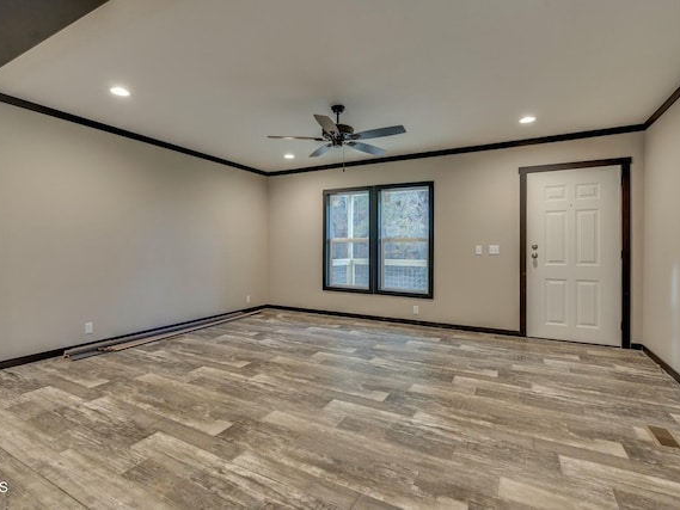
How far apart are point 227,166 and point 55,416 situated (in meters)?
4.35

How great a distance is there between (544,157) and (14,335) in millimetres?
6264

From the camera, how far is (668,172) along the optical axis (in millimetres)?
3635

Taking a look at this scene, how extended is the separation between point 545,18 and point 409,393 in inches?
109

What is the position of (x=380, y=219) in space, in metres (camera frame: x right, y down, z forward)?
(0.65, -0.58, 5.91)

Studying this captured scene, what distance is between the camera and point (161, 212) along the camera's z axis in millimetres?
4870

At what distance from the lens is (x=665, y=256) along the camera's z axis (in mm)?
3698

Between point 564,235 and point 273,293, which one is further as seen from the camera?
point 273,293

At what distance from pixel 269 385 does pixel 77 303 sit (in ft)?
8.20

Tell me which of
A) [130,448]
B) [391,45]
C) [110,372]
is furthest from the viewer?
[110,372]

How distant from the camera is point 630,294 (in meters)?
4.37

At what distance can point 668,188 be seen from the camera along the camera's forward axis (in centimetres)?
363

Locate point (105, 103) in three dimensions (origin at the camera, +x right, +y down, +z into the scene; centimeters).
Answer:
(-234, -151, 354)

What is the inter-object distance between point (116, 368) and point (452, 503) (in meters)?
3.20

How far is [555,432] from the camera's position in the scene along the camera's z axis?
93.8 inches

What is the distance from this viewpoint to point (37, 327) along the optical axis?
3.59 metres

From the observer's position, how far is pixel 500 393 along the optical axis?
3.01 metres

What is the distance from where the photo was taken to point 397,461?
204 centimetres

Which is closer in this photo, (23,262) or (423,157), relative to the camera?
(23,262)

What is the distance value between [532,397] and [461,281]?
7.96ft

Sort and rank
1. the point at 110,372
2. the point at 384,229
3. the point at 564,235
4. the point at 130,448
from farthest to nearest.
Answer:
the point at 384,229, the point at 564,235, the point at 110,372, the point at 130,448

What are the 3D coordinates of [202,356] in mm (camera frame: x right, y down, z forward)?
(-1489, 1098, 3877)
